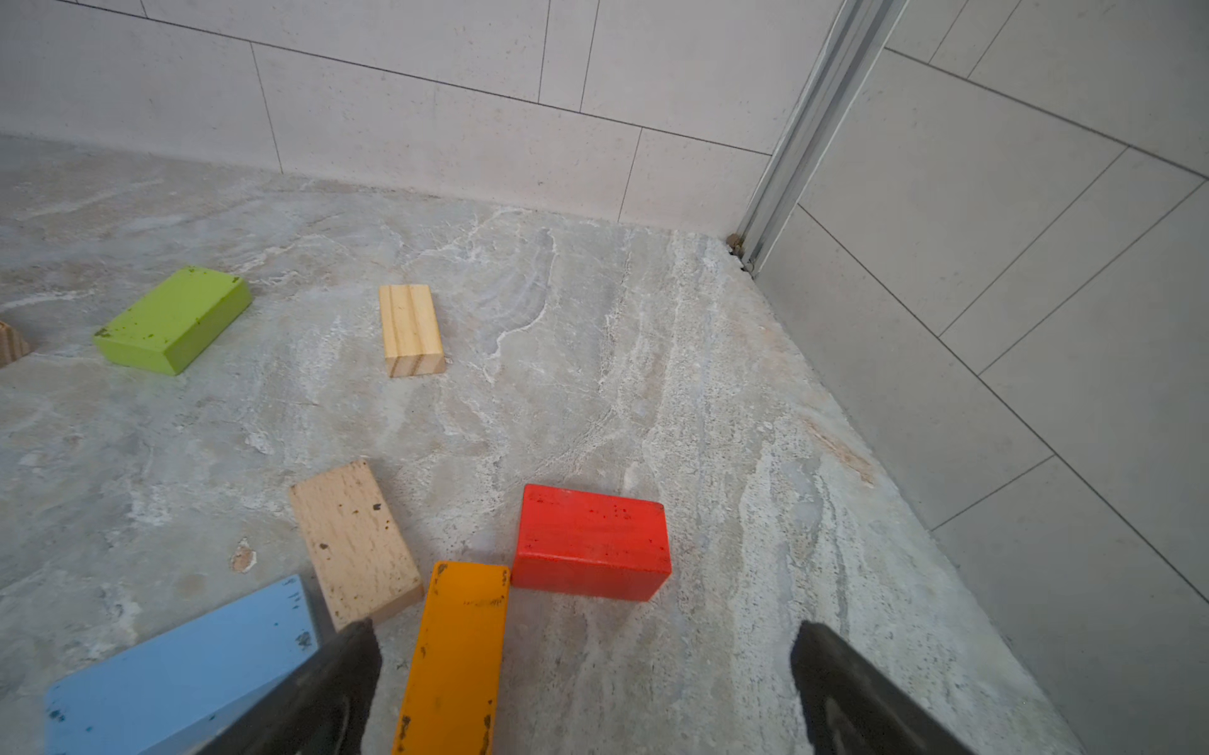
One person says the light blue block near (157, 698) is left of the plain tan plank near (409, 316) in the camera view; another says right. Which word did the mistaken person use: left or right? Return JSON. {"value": "right"}
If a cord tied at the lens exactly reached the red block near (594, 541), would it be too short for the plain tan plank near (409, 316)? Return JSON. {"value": "yes"}
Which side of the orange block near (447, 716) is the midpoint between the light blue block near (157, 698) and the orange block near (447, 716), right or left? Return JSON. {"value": "left"}
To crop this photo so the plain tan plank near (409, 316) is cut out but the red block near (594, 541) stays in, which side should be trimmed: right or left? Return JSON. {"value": "left"}
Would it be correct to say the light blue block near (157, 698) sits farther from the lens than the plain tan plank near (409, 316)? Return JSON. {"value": "no"}
